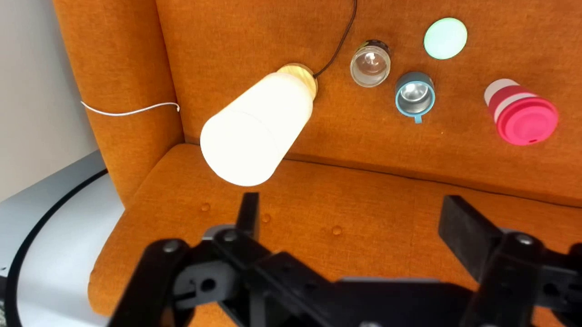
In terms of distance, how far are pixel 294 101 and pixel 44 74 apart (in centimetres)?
70.6

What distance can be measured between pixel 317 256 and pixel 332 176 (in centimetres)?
25.7

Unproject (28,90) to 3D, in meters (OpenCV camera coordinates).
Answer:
(-0.676, -0.194, 0.861)

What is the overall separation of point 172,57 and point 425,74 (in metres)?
0.707

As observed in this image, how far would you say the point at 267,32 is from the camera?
33.89 inches

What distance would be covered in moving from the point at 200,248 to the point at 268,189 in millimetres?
839

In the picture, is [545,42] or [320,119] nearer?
[545,42]

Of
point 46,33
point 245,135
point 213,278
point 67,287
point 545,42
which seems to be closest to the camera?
point 213,278

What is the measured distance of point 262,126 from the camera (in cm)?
55.5

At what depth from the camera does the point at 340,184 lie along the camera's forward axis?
3.110 ft

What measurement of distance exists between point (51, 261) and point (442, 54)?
4.352 feet

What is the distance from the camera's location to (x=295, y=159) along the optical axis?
1025mm

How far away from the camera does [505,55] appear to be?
0.727m

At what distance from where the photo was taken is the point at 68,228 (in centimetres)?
122.1

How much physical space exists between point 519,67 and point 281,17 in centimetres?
55.5

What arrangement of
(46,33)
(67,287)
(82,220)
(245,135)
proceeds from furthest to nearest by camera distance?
(82,220), (67,287), (46,33), (245,135)

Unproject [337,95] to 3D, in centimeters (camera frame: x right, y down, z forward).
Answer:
(12.4, -18.7, 88.7)

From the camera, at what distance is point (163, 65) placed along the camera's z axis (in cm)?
99.9

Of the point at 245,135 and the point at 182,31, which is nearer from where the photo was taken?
the point at 245,135

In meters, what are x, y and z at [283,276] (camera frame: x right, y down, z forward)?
(-0.002, 0.029, 0.088)

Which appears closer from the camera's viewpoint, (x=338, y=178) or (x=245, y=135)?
(x=245, y=135)

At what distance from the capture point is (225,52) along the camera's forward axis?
3.036ft

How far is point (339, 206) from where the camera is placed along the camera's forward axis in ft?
2.931
